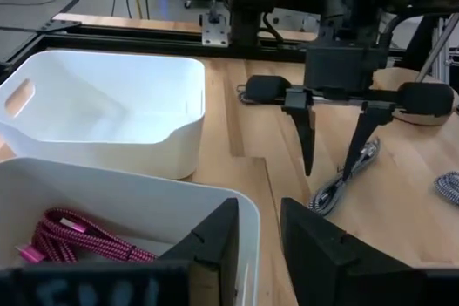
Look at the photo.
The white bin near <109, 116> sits 335mm from the gripper's fingertips.
